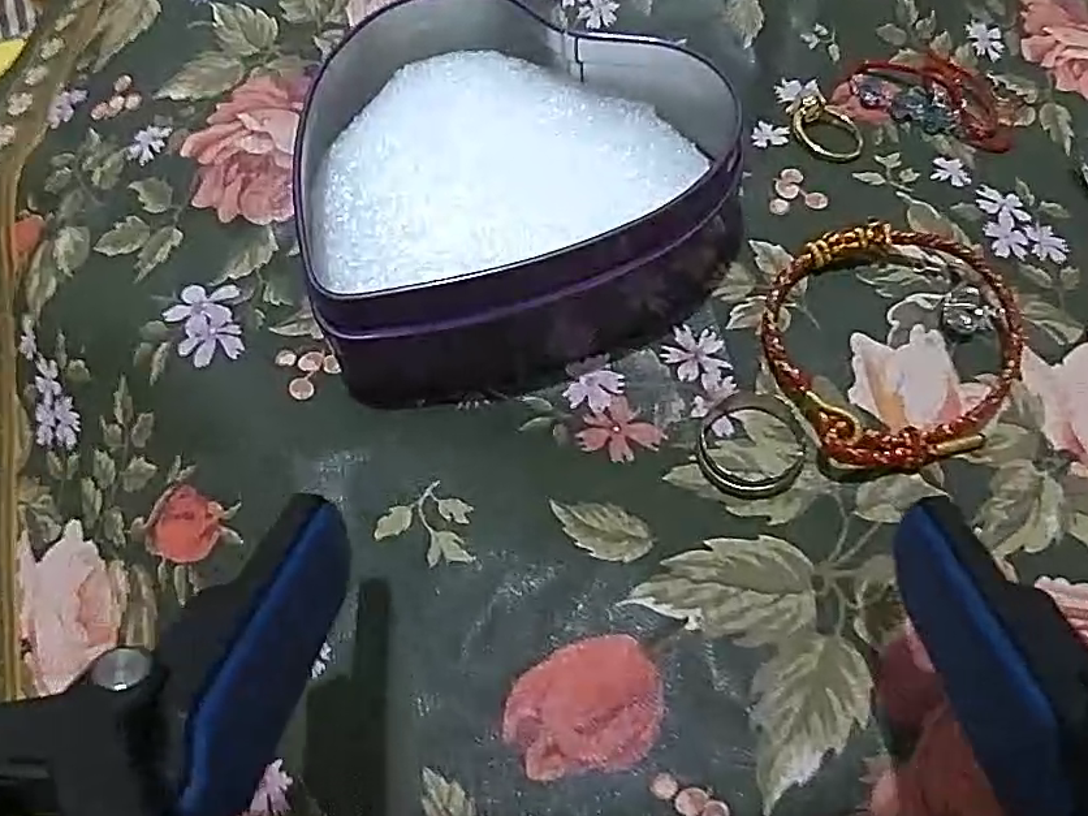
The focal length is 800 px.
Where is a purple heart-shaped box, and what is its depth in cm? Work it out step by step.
Location: (505, 328)
Edge pixels: (295, 207), (741, 167)
Span in the image = √((741 − 295)² + (207 − 167)²) = 448 px
Real span ≈ 9.3 cm
Depth = focal length × real span / span in the image = 800 × 9.3 / 448 = 16.6 cm
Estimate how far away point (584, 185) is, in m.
0.17
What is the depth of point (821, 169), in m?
0.21
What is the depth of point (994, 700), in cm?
7.7
